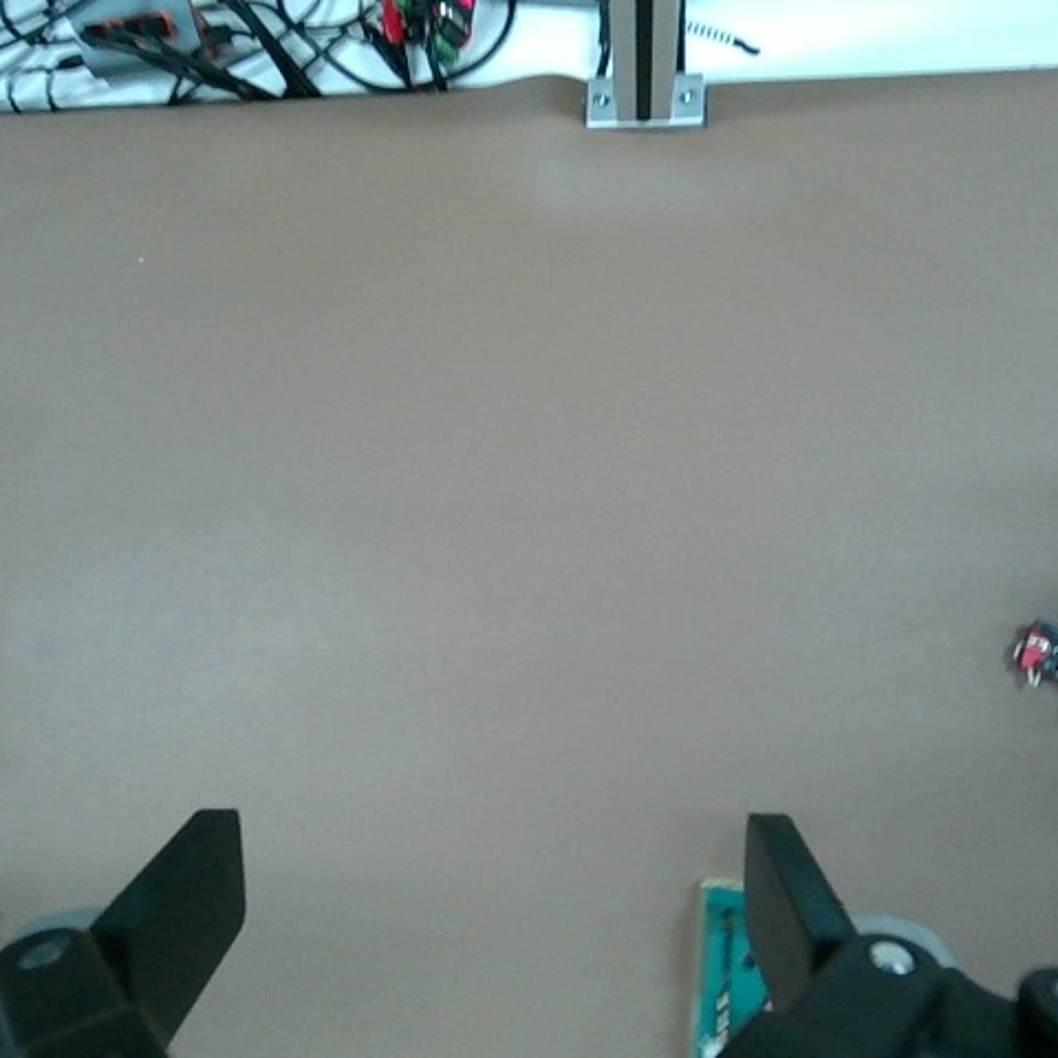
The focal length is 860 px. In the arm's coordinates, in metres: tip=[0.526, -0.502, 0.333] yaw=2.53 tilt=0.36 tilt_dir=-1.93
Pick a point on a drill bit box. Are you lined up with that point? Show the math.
Drill bit box: pixel (717, 968)
Where the gripper would land: (589, 795)
Gap right in the image ~ 0.064 m
Gap up in the image ~ -0.084 m
Image right, in the arm's axes = (cos(yaw), sin(yaw)) = (cos(2.53), sin(2.53)) = (-0.819, 0.574)
Image up, in the arm's axes = (-sin(yaw), cos(yaw)) = (-0.574, -0.819)
Move = gap right * image right + gap up * image up = 0.064 * (-0.819, 0.574) + (-0.084) * (-0.574, -0.819) = (-0.004, 0.106) m
Goal = tip + move = (0.526, -0.502) + (-0.004, 0.106) = (0.522, -0.396) m
Length of the move = sqrt((-0.004)**2 + 0.106**2) = 0.106 m
Lined up (within 0.02 m)? 0.106 >= 0.02, so no
